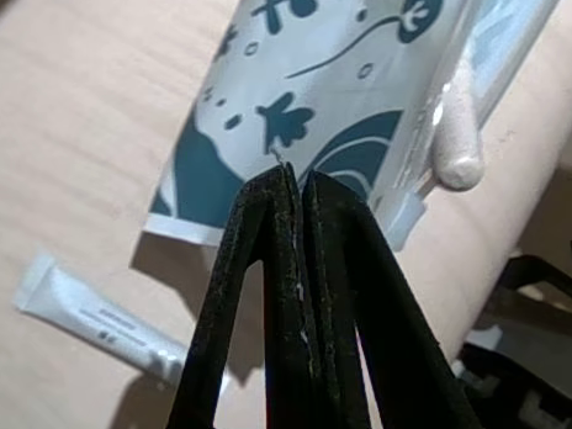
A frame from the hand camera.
The spot at 17,58 is how far from the camera, in inches?
Answer:
10.9 in
Range to the spot at 141,114, in inches?
Answer:
11.1 in
The spot at 101,106 or the spot at 547,83, farther from camera?
Answer:
the spot at 547,83
how much deeper in the frame is the spot at 428,260 than the spot at 109,306
Measure in inches.
Answer:
1.8 in
The spot at 141,114 and the spot at 428,260: distance, in inches?
Answer:
4.5 in
Can you tell how far the spot at 186,275 is from the camera, in inches?
Answer:
10.5 in
